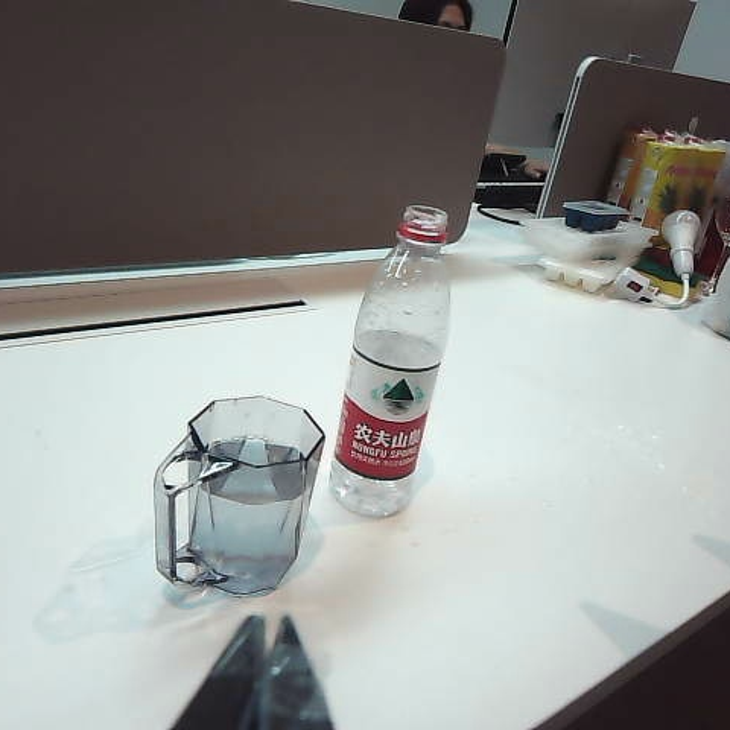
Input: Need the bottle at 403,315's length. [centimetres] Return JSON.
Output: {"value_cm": 23.0}
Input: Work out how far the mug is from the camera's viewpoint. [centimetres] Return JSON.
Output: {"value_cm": 42.3}
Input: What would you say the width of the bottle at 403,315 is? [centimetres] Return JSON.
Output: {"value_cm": 6.0}
